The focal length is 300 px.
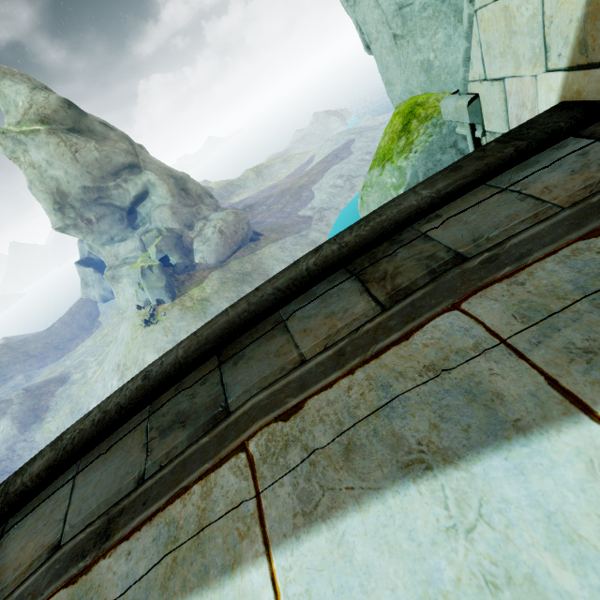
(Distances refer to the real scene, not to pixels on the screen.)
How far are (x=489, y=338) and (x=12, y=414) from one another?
48.5 meters

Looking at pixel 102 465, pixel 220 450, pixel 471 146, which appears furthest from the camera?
pixel 471 146

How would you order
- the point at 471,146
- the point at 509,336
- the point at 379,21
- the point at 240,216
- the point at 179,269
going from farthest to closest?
the point at 240,216
the point at 179,269
the point at 379,21
the point at 471,146
the point at 509,336

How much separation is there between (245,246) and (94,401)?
930 inches

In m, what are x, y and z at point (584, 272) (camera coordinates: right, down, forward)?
(0.95, -0.09, 1.00)

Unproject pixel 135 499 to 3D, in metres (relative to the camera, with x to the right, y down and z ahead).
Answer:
(-0.70, 0.85, 1.28)

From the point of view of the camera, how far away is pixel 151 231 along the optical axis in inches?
1363

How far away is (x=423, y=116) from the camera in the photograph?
3441 millimetres

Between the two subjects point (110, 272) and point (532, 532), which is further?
point (110, 272)

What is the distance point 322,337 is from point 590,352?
0.92m

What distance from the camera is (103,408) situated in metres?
1.83

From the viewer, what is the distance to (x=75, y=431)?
179cm

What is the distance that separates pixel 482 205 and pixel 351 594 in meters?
1.65

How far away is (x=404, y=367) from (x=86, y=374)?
156ft

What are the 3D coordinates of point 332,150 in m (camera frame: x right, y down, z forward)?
(5.98, -27.65, 55.47)

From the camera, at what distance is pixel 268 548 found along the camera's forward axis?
2.86 ft

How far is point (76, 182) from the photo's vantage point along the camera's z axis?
1299 inches

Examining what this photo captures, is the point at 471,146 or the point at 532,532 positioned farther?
the point at 471,146

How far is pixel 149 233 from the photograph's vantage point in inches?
1284

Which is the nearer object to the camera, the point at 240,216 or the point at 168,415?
the point at 168,415

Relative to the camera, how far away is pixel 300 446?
1.06 meters

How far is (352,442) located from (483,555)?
41 centimetres

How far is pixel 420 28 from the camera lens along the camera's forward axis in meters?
3.11
